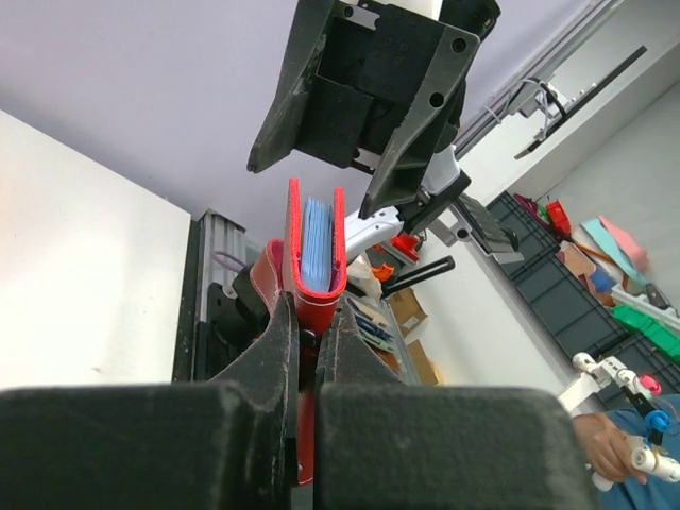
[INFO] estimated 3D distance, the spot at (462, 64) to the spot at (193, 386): 24cm.
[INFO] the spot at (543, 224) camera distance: 259cm.
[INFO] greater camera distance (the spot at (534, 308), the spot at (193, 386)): The spot at (534, 308).
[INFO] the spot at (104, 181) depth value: 68cm.
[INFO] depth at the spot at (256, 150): 21cm.
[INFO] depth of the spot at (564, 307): 228cm.
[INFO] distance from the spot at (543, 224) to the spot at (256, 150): 272cm.
